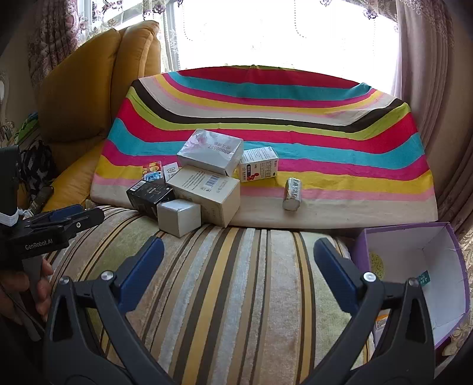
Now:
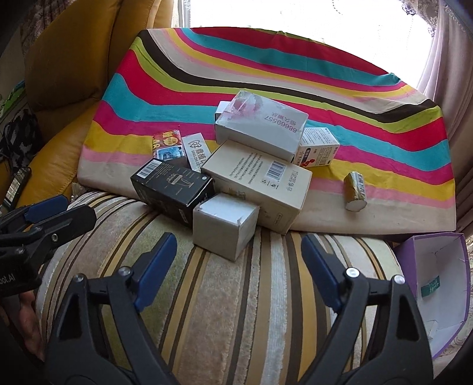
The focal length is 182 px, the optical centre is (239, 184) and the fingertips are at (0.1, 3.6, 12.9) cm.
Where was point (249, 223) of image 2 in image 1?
[190, 214]
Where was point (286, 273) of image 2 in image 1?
[211, 246]
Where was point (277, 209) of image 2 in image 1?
[210, 206]
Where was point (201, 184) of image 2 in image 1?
[165, 192]
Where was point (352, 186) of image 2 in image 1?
[287, 190]
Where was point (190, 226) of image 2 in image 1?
[157, 217]
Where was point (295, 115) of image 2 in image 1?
[231, 141]
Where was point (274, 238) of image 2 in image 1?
[214, 228]
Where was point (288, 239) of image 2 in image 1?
[226, 230]
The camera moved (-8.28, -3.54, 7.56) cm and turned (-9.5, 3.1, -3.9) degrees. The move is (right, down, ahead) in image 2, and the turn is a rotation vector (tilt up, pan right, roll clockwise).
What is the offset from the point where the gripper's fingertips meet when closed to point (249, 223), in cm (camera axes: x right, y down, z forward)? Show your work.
Match in image 1: (190, 214)
Lens distortion: small
Without the rotation = (190, 214) rotated by (9.5, -3.1, 3.9) degrees = (179, 180)
Shift in x = 179 − 249 = -70 px
Pixels from centre = 179 − 239 = -60 px
Depth = (focal length × move right − pixels from centre × move ahead) ÷ shift = (182 × (-8.28) − (-60) × 7.56) ÷ (-70) = (-1506.96 − (-453.6)) ÷ (-70) = -1053.36 ÷ (-70) = 15.0 cm
Right of the camera = (x − centre x) × depth ÷ focal length = (249 − 239) × 15.0 ÷ 182 = 0.8 cm
Down from the camera = (y − centre y) × depth ÷ focal length = (223 − 184) × 15.0 ÷ 182 = 3.2 cm
From the fingertips = (right, down, depth) − fingertips = (0.8, 3.2, 15.0) − (0.1, 3.6, 12.9) = (0.7, -0.4, 2.1) cm
Is that point where the fingertips would close? no
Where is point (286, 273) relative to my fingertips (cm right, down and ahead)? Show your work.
Match in image 1: (211, 246)
Lens distortion: too large to triangulate
Depth ≈ 12.8 cm
Right of the camera ≈ 3.7 cm
Down from the camera ≈ 7.0 cm
From the fingertips = (right, down, depth) − fingertips = (3.7, 7.0, 12.8) − (0.1, 3.6, 12.9) = (3.6, 3.4, -0.1) cm
Is that point where the fingertips would close? no
